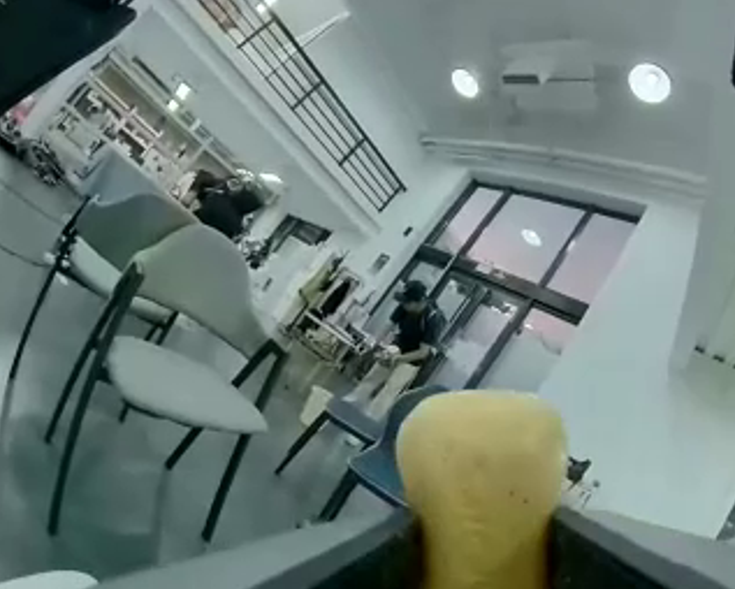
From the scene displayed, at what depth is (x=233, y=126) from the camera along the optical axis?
575.8cm

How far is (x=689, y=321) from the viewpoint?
1986mm

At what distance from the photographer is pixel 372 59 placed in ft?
19.229

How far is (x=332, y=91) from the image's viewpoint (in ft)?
18.702

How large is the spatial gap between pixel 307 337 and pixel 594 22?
19.360 ft

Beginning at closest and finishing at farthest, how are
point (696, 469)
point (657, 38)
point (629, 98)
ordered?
point (696, 469) → point (657, 38) → point (629, 98)

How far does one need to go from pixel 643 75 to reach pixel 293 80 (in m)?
4.941

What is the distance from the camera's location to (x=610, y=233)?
4.206 m

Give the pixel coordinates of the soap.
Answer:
(483, 529)

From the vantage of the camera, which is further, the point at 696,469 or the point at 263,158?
the point at 263,158

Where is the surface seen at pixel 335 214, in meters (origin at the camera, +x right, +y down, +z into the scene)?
(-0.636, -1.510, 6.863)

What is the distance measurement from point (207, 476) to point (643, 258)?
183.05 inches

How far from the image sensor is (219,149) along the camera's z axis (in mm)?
6331

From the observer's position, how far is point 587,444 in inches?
111.15

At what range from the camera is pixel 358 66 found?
581.5cm

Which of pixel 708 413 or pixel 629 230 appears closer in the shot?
pixel 708 413

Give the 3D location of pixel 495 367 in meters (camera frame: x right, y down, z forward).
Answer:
(1.640, 0.957, 4.298)

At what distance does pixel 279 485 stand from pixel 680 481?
3.401 meters
